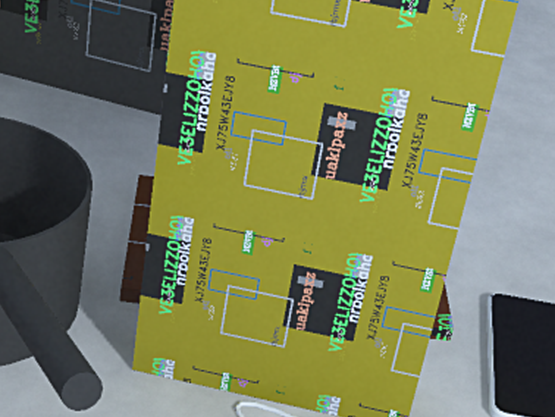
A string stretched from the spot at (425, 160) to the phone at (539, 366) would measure 23.1 cm.
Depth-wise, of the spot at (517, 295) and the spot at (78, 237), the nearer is the spot at (78, 237).
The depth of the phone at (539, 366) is 93.8 cm.
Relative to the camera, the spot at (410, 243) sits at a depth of 80.1 cm.
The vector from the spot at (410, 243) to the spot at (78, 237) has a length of 21.3 cm.
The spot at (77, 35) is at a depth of 117.1 cm.
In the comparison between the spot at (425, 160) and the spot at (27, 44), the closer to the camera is the spot at (425, 160).
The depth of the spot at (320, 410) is 87.1 cm.
